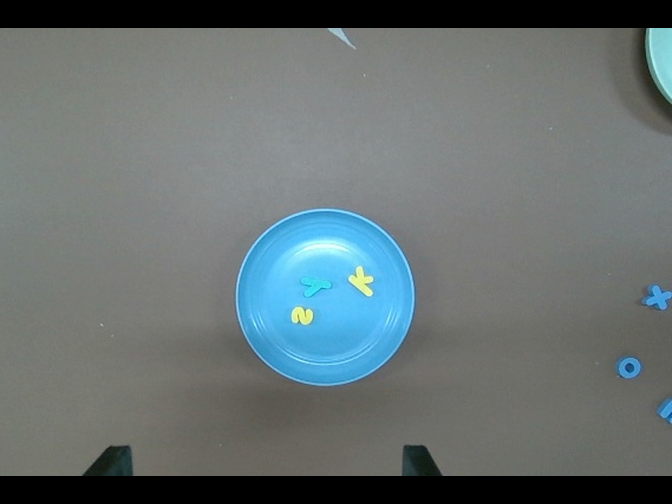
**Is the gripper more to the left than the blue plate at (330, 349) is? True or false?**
true

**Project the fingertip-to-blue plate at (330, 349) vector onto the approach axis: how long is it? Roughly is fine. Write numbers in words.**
three hundred sixty-one millimetres

